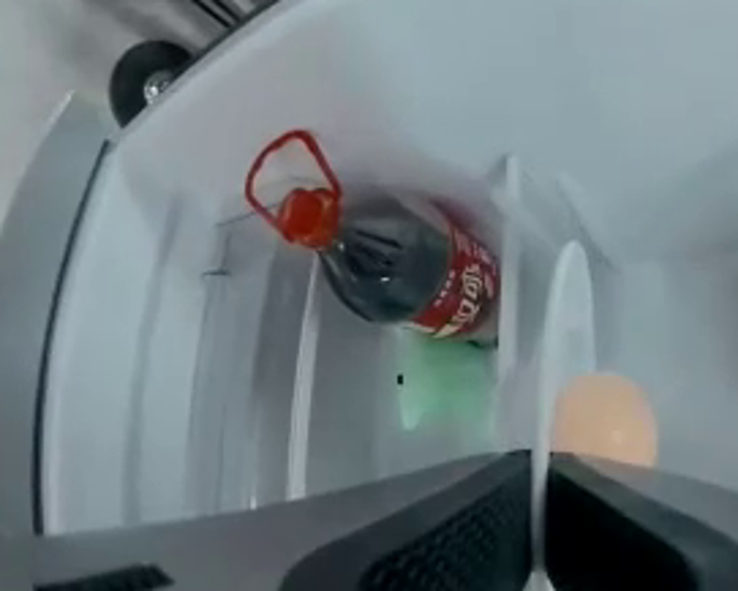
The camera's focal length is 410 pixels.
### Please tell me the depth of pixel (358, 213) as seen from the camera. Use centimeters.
approx. 29.6 centimeters

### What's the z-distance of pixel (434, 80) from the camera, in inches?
approx. 8.1 inches

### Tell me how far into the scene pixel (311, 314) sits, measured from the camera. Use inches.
approx. 13.4 inches

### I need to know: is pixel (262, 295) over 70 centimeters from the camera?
no

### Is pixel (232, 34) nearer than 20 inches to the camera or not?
yes

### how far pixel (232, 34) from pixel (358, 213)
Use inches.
approx. 5.5 inches

